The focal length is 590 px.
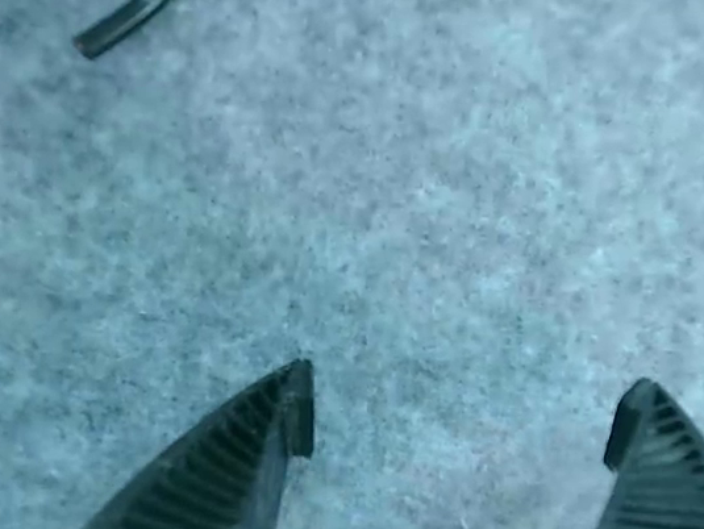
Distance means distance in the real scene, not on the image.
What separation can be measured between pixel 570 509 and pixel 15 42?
0.516ft

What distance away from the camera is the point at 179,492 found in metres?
0.088

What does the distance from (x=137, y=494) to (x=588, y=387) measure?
95 millimetres

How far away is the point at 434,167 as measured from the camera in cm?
13.4

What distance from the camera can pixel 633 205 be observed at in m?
0.136

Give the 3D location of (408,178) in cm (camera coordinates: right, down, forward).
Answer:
(1.3, -1.9, 13.4)

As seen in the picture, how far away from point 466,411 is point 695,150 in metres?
0.081

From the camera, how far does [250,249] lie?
0.129 metres

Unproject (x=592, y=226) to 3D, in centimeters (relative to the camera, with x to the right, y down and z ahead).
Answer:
(5.5, -0.9, 13.5)

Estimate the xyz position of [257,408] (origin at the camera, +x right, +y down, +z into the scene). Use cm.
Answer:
(-1.7, 2.6, 10.7)

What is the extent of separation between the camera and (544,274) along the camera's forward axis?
0.133m

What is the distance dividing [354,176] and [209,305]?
4.2cm

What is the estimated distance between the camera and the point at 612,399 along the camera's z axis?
0.131 metres

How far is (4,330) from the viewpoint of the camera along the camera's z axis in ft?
0.406

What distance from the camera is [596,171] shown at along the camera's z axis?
0.137 metres

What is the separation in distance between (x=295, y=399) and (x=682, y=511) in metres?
0.065

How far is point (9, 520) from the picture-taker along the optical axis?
120 mm

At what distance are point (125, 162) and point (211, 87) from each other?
2.5cm
